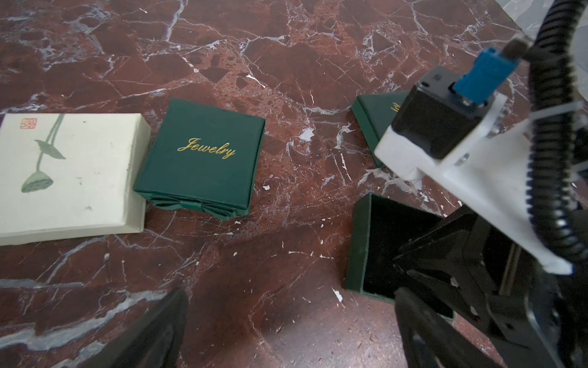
L/R of the box at (359, 249) w.r.t. gripper: right
fingertip advance needed to reach the box at (359, 249): 7.2 centimeters
